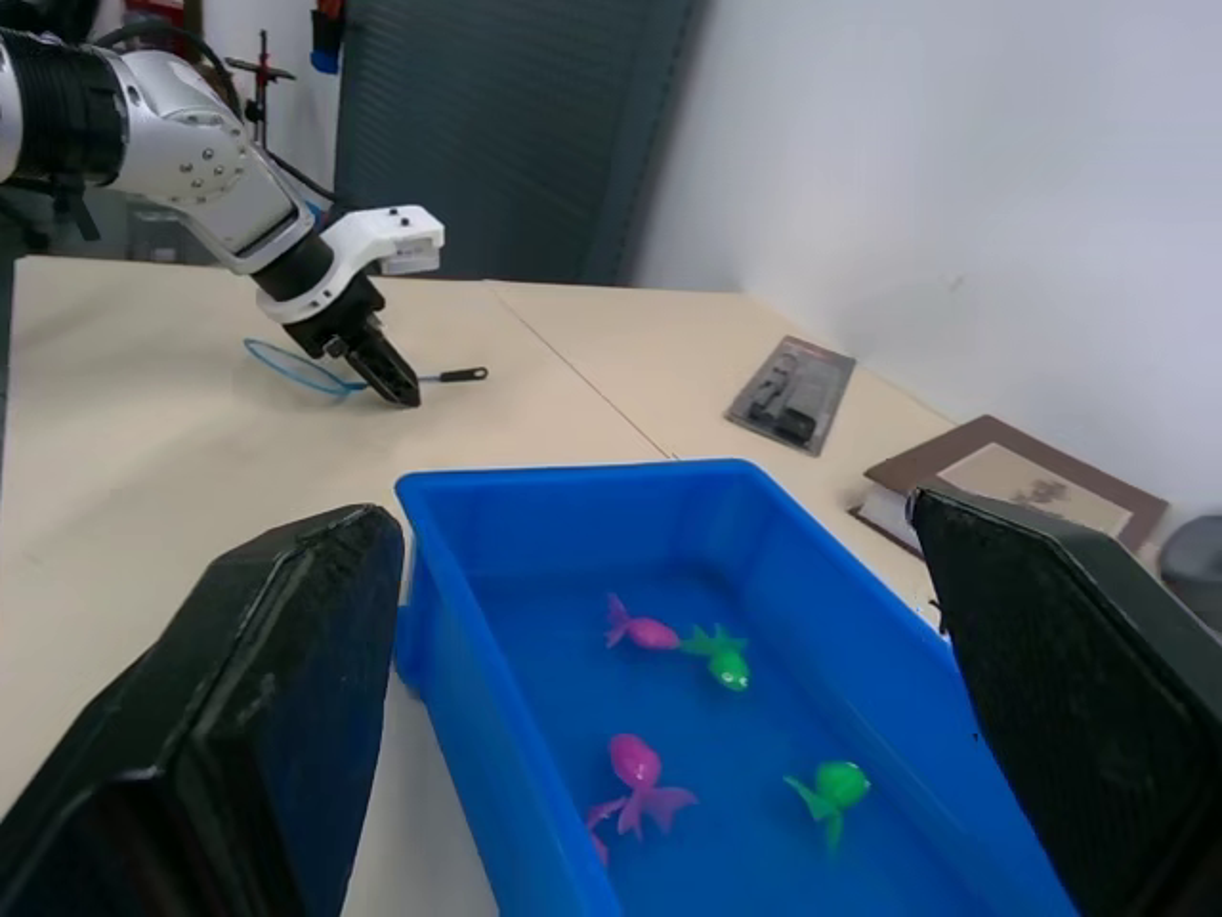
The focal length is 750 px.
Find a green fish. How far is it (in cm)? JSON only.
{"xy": [842, 782], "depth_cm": 29.5}
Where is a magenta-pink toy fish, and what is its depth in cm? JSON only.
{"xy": [638, 765], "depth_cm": 28.1}
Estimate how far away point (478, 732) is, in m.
0.25
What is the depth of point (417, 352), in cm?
58.2
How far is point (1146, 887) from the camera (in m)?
0.06
